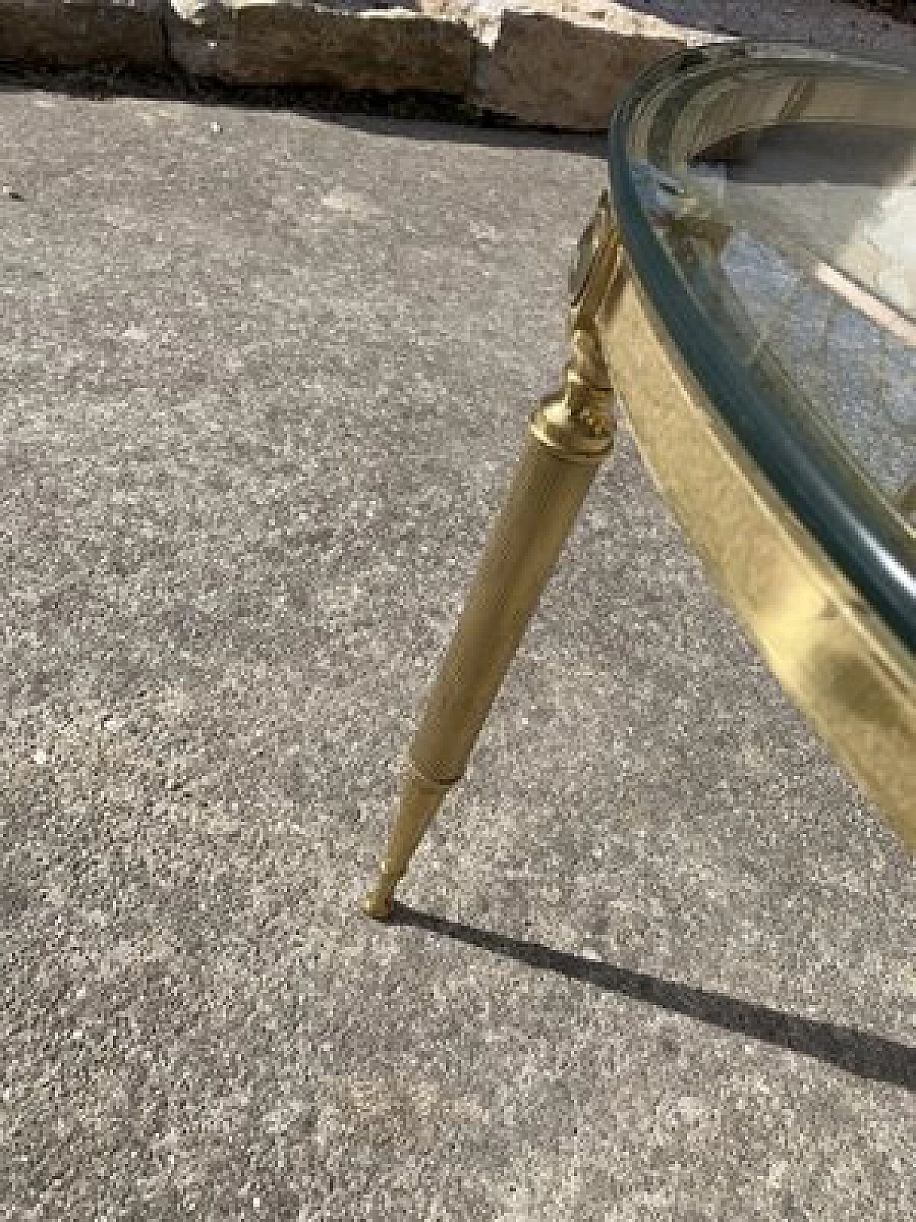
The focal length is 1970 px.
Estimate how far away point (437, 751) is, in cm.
107.8
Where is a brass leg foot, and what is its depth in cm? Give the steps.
Location: (514, 561)
Edges: (383, 918), (607, 209)
Span in pixels = sqrt((607 - 383)^2 + (918 - 209)^2) = 744 px
Actual span: about 38.0 cm
Depth = focal length * actual span / span in pixels = 1970 * 38.0 / 744 = 100.6 cm
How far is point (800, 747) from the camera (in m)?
1.300
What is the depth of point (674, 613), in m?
1.374
